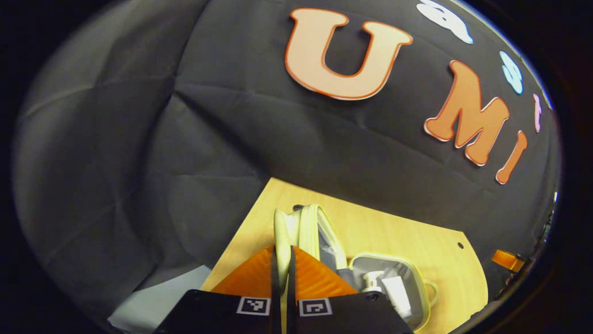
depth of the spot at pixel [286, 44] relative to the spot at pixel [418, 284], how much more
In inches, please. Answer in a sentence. The distance from the camera to the spot at pixel [286, 44] minus the distance to the spot at pixel [418, 284] comes out to 4.6 inches.
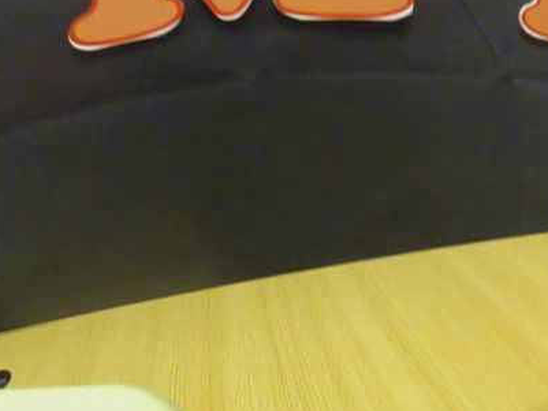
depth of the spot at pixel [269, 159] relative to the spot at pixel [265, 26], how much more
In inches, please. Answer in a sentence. The distance from the camera to the spot at pixel [269, 159] minus the distance to the spot at pixel [265, 26] comes out to 3.2 inches.
